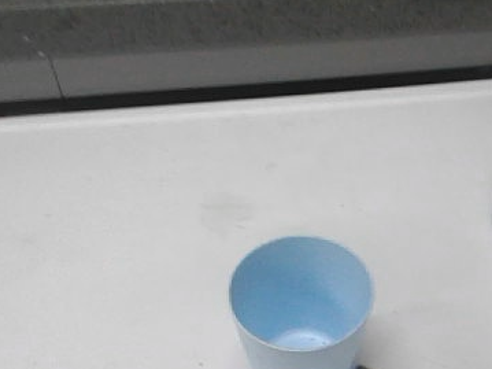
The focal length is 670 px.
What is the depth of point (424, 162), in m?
0.53
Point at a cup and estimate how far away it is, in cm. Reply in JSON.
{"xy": [299, 294], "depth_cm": 40.5}
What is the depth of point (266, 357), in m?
0.34
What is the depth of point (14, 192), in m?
0.49
